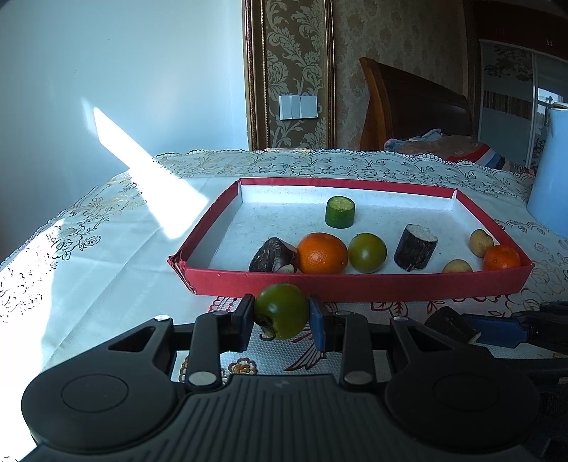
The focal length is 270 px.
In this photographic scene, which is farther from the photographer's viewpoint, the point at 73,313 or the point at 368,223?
the point at 368,223

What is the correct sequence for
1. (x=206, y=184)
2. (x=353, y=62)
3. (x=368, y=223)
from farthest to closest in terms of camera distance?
(x=353, y=62), (x=206, y=184), (x=368, y=223)

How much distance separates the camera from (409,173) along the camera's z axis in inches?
19.13

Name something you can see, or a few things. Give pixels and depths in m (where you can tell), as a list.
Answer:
- pale blue container (550, 177)
- lace tablecloth (88, 248)
- red tray (355, 284): 0.179 m
- wooden headboard (415, 106): 1.244 m
- green tomato (284, 309): 0.142 m

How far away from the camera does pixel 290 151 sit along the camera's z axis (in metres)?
0.598

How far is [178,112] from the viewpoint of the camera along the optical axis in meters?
0.728

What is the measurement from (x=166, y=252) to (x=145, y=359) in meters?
0.212

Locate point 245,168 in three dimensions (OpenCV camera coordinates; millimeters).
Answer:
(-69, -136, 516)

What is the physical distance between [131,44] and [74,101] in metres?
0.236

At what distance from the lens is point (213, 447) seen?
0.120 ft

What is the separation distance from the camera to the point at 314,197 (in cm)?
34.2

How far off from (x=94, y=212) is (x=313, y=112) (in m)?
0.841

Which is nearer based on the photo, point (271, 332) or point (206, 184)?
point (271, 332)

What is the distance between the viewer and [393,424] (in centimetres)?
4.1

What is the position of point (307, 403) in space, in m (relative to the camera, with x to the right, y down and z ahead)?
(0.006, 0.036, 0.049)

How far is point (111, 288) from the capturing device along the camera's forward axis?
0.209 metres

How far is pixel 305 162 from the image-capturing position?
1.756 ft

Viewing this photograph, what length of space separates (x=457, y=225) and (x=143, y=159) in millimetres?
832
